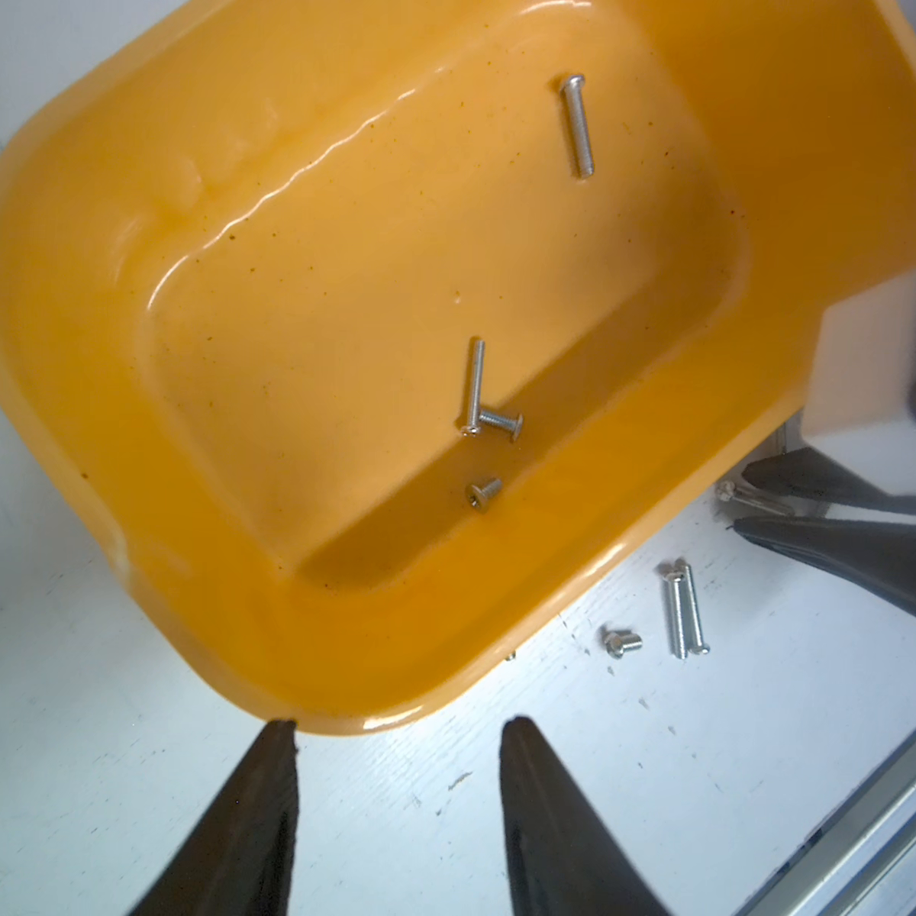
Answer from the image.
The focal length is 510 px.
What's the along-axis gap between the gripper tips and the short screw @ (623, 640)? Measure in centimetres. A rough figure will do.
about 8 cm

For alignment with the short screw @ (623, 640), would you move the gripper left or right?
right

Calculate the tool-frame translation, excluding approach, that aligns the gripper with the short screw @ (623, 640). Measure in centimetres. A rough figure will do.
8 cm to the right and 6 cm down

